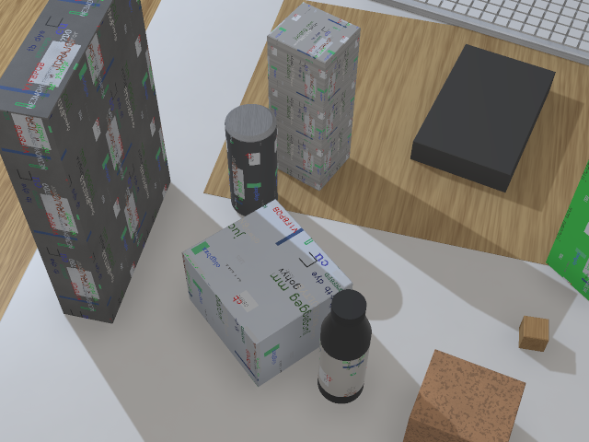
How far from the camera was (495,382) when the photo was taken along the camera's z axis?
2.527 ft

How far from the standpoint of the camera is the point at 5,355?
867 millimetres

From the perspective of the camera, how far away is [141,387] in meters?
0.848

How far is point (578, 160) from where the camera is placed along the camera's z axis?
3.374 ft

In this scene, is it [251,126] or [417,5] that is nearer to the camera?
[251,126]

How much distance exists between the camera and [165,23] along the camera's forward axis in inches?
46.22

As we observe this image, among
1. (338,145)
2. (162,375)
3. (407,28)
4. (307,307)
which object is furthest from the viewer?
(407,28)

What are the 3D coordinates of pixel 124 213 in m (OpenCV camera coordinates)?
(-0.169, -0.008, 0.863)

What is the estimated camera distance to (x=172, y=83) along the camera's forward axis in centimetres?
110.4

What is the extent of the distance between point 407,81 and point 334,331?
46.5 centimetres

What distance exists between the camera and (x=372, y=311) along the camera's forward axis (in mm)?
901

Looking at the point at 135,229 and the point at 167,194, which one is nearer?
the point at 135,229

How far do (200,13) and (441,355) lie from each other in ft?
2.064

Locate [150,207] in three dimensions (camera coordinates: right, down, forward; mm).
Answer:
(-157, -15, 945)

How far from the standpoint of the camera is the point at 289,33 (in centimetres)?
86.5

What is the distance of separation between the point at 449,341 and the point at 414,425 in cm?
14.5

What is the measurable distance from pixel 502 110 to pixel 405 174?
0.468 ft
